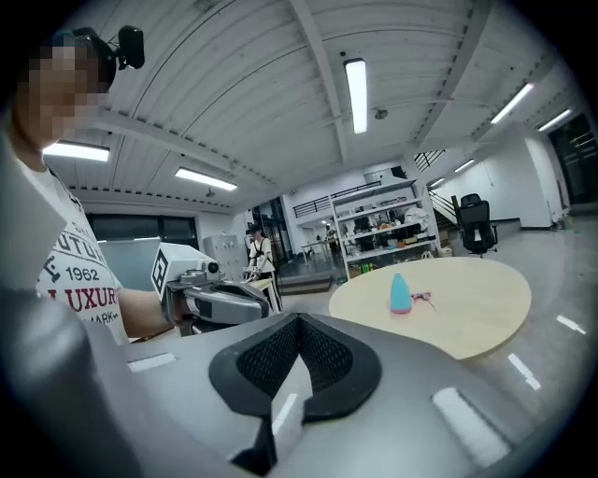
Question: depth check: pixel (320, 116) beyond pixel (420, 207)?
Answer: no

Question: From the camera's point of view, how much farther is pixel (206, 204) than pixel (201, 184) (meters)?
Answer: ~0.98 metres

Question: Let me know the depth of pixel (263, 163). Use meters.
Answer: ~2.62 metres

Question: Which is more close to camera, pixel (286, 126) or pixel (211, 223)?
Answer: pixel (286, 126)

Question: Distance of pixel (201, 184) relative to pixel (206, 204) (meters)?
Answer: ~1.13 metres

